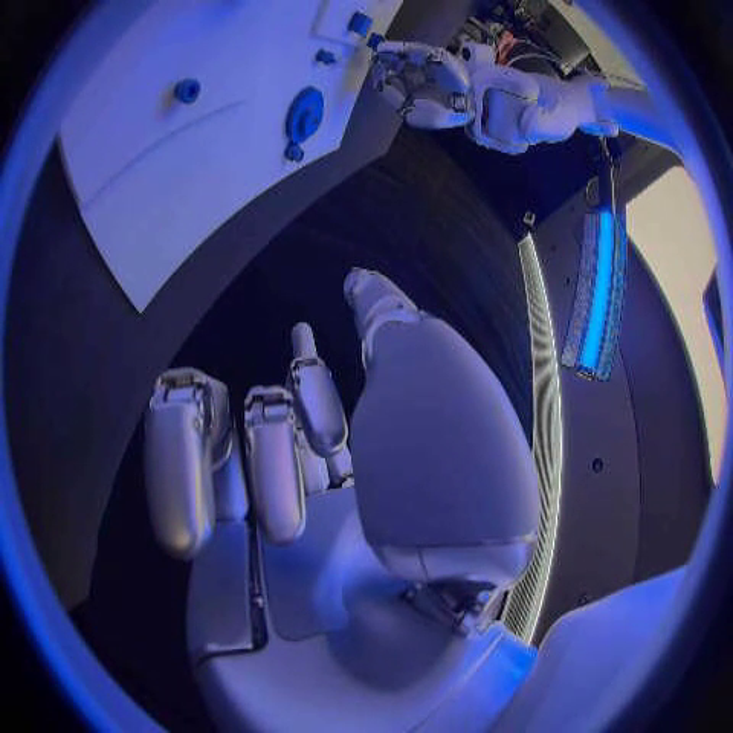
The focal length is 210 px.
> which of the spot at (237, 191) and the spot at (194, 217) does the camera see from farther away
spot at (237, 191)
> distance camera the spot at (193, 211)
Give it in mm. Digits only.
135
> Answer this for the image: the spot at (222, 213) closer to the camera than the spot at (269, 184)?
yes
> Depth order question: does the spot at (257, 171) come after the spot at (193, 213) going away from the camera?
yes
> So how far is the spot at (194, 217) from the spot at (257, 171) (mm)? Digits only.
91
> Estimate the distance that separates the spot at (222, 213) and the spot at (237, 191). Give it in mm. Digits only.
26
